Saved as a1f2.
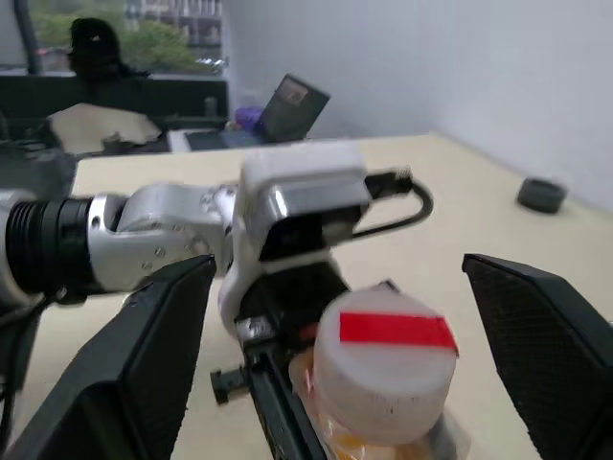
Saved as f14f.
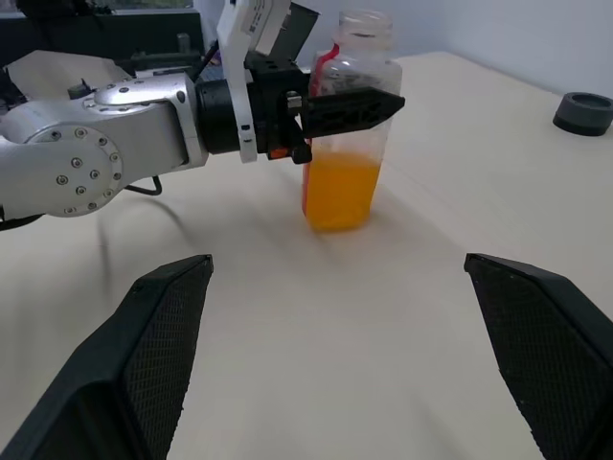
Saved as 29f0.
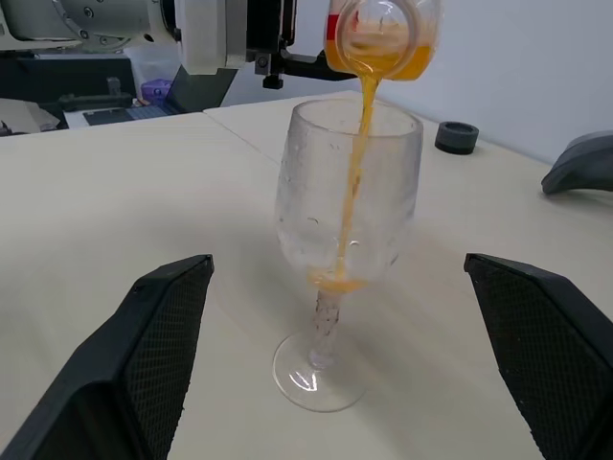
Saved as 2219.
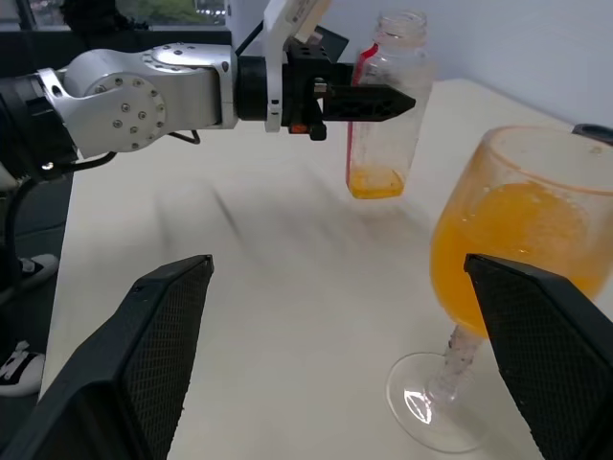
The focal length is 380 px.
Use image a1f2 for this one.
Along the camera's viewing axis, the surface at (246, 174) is 0.139m out.
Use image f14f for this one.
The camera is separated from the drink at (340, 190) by 0.301m.
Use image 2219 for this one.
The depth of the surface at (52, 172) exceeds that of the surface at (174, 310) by 0.178m.
